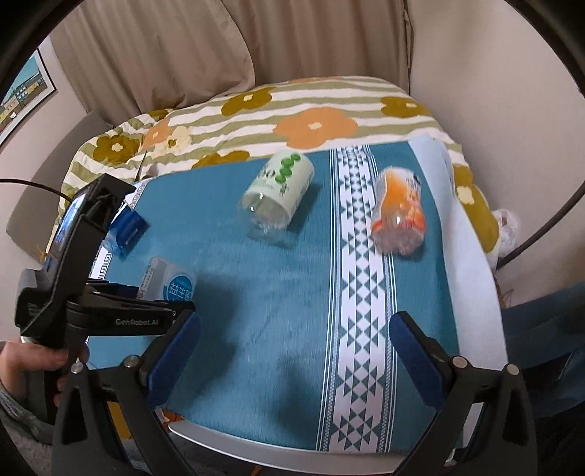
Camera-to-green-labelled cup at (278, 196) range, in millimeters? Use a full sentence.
The distance between the lens and the green-labelled cup at (278, 196) is 234 mm.
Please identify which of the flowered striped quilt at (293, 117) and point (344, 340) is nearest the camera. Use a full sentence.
Of the flowered striped quilt at (293, 117) and point (344, 340), nearest the camera position is point (344, 340).
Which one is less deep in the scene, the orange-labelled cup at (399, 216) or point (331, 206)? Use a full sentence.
Of the two, the orange-labelled cup at (399, 216) and point (331, 206), the one nearest the camera is the orange-labelled cup at (399, 216).
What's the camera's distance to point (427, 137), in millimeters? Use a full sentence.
From the viewpoint of this photo, point (427, 137) is 301 mm away.
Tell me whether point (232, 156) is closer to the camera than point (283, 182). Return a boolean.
False
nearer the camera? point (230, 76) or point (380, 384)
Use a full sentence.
Between point (230, 76) and point (380, 384), the one closer to the camera is point (380, 384).
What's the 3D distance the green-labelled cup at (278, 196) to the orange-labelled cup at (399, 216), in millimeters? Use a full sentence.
The green-labelled cup at (278, 196) and the orange-labelled cup at (399, 216) sit about 125 mm from each other.
